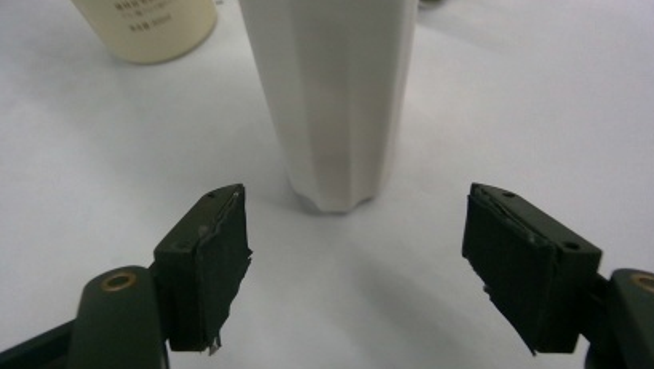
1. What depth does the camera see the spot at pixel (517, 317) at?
Estimated at 0.077 m.
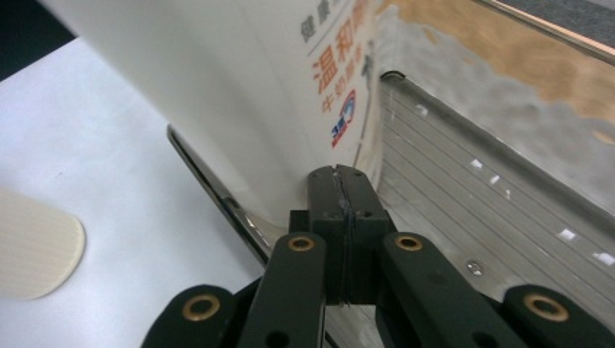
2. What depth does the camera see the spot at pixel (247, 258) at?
Estimated at 0.184 m.
